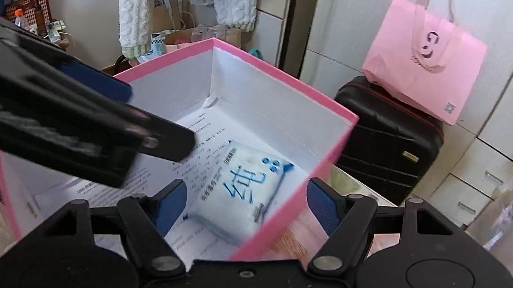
What's the length of the vector from the box at [277, 74] to the pack at [238, 185]? Answer: 126 mm.
Width across the pack at [238, 185], please. Answer: 70 mm.
depth of the pack at [238, 185] Answer: 282 mm.
